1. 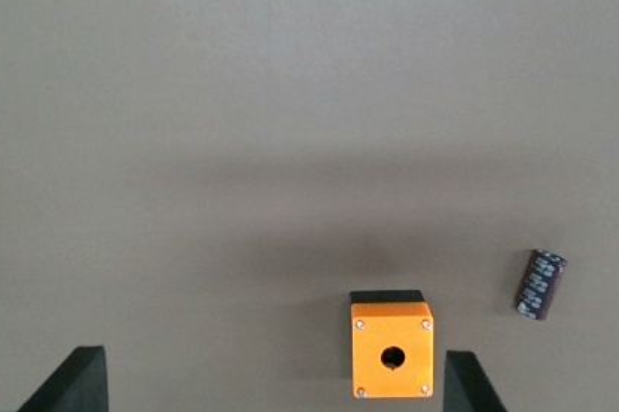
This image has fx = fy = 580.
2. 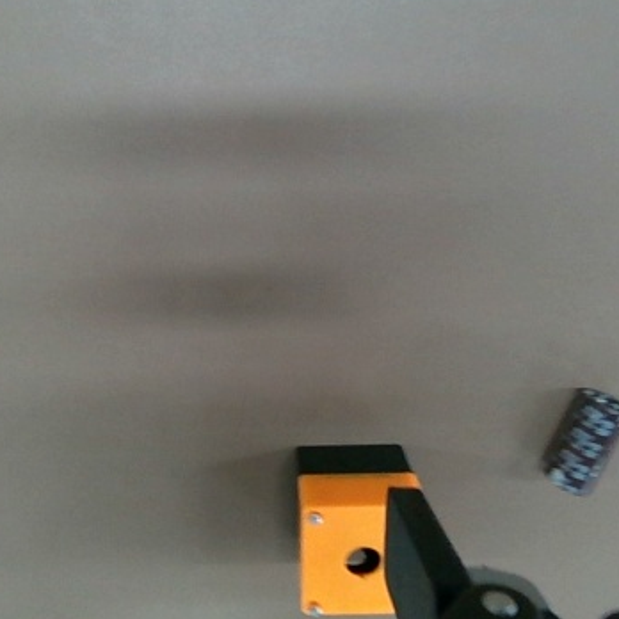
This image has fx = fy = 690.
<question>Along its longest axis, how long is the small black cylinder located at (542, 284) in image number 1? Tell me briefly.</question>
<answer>Best guess, 6.7 cm.</answer>
